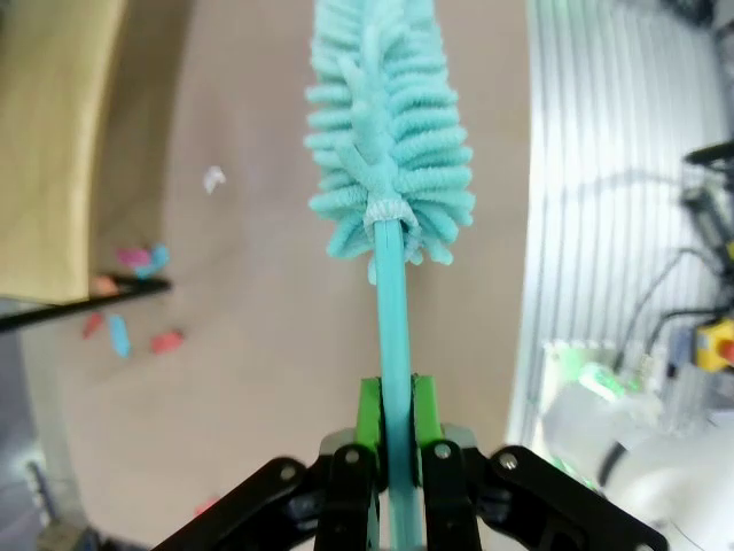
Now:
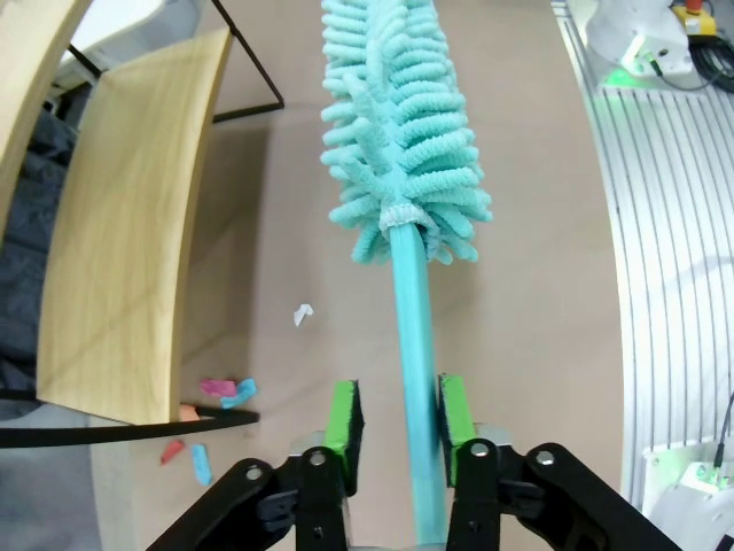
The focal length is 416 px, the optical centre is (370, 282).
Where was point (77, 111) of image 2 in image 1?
out of view
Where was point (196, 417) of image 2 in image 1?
[115, 290]
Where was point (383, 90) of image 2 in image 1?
moved
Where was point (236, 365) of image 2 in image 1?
[150, 231]
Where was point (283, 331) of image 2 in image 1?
[196, 195]
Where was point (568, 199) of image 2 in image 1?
[491, 89]
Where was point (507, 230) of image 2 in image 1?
hidden
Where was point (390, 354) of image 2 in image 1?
[299, 223]
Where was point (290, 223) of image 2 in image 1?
[208, 91]
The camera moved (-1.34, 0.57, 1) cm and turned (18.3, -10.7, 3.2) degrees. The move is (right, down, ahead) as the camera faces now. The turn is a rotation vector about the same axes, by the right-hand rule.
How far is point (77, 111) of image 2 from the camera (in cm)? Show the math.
Same point in image 1: out of view, so can't triangulate
Estimated depth ≈ 103.5 cm
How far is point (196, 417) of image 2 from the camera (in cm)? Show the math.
Same point in image 1: (115, 290)
Lens distortion: too large to triangulate
Estimated depth ≈ 44.7 cm
